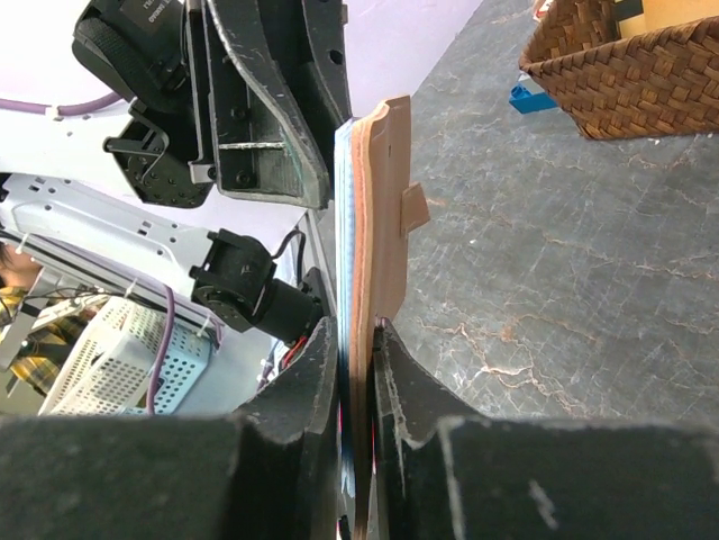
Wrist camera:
camera depth of the point at (132, 401) - 33.4 inches
the point at (66, 143) range from camera - 14.3 inches
camera-nearest of the point at (528, 51) and the point at (238, 154) - the point at (238, 154)
